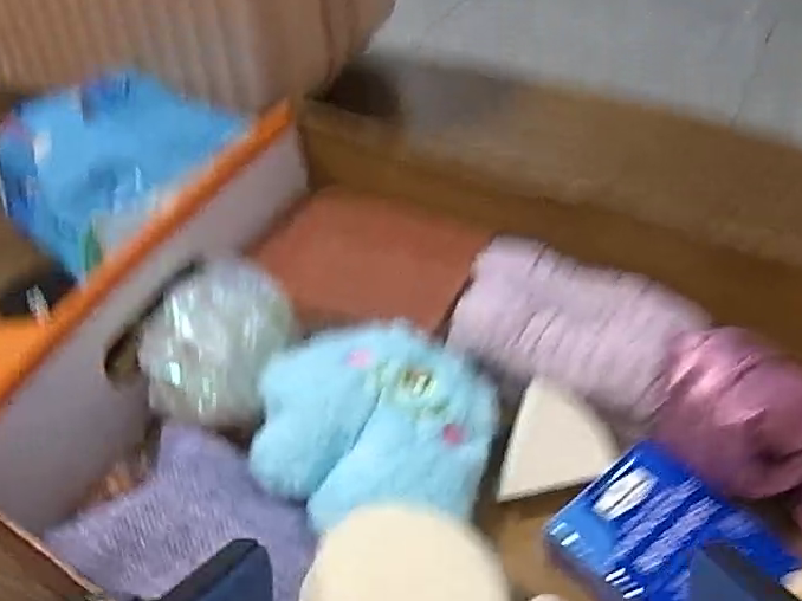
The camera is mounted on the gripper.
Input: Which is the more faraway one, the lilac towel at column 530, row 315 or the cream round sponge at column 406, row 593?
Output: I'd go with the lilac towel.
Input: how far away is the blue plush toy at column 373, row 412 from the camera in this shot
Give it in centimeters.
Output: Approximately 31.0 centimeters.
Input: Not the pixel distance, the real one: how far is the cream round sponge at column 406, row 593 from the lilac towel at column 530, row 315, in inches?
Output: Best guess: 5.1 inches.
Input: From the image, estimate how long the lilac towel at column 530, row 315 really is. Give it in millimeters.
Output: I make the lilac towel at column 530, row 315 about 82 millimeters.
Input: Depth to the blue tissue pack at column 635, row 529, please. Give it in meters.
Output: Somewhere near 0.288 meters.
